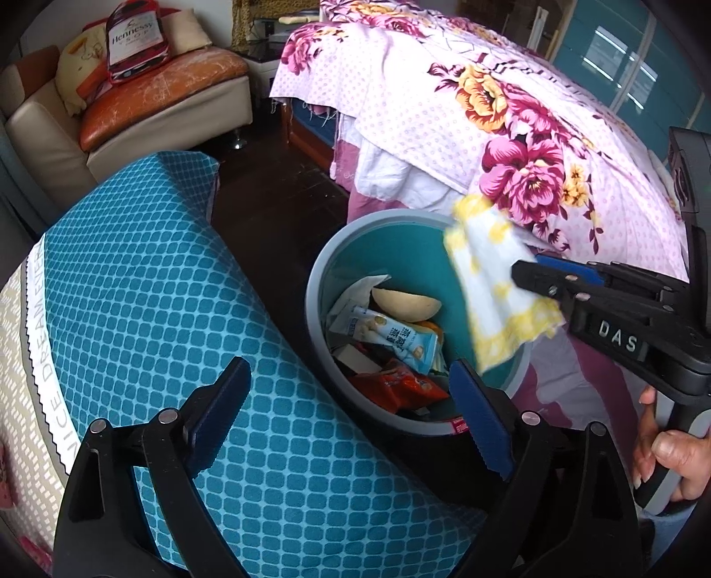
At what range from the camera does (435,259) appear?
0.342 meters

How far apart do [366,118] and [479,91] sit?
0.582ft

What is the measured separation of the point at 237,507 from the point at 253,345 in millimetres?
104

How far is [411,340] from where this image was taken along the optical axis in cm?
32.3

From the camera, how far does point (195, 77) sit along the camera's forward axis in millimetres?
590

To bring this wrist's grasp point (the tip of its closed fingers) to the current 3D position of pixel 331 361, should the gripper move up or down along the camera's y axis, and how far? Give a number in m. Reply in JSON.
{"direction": "down", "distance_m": 0.022}

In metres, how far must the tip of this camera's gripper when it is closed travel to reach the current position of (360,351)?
0.195

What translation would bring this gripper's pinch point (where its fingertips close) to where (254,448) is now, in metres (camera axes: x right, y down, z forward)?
(-0.053, 0.057, 0.001)

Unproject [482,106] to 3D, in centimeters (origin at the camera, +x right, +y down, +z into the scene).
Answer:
(16.4, -22.4, 24.9)

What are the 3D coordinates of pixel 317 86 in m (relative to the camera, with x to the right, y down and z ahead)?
(-0.057, -0.384, 0.411)

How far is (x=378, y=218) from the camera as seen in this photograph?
28.7cm

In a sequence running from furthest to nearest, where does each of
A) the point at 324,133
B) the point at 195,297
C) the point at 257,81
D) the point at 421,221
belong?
the point at 257,81 > the point at 324,133 > the point at 421,221 > the point at 195,297

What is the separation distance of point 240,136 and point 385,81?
985 mm

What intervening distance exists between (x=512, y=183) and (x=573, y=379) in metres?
0.309

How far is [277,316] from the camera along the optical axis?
0.725 m

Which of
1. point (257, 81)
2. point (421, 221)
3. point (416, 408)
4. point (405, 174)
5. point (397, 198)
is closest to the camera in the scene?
point (416, 408)

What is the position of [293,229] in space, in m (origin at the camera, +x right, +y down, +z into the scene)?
(-0.174, -0.190, 0.845)

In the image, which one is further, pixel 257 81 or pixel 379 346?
pixel 257 81

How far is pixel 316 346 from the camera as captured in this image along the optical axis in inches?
8.36

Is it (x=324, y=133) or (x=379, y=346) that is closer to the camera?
(x=379, y=346)

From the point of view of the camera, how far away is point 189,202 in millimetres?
220

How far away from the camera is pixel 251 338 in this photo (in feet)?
0.524

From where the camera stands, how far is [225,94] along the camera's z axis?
698mm

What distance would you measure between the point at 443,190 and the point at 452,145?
3.10 inches

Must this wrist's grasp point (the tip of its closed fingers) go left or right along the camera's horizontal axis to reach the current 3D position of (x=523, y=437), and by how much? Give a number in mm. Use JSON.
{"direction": "right", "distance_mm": 52}

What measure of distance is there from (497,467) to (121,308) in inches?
9.57
